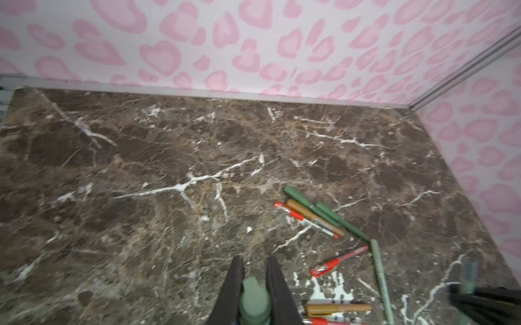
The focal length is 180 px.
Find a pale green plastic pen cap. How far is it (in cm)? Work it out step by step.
Pixel: (254, 302)
Edge pixels: (240, 301), (269, 301)
Size in the image = 269 - 240 = 29 px
Actual size ≈ 1.1 cm
Depth = focal length · actual size / size in the image = 180 · 1.1 / 29 = 6.8 cm
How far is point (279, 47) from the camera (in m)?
0.400
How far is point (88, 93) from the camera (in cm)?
34.4
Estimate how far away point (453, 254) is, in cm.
46.8
